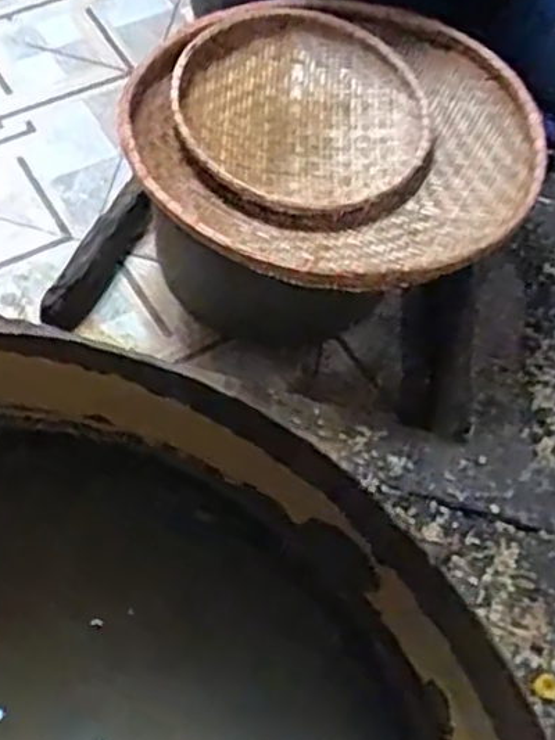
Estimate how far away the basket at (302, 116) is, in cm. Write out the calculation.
Endpoints: (170, 114), (431, 114)
Actual span ~ 37.2 cm
Apparent span = 431 - 170 = 261 px
Focal length ~ 850 px
Depth = focal length * actual span / apparent span = 850 * 37.2 / 261 = 121.1 cm
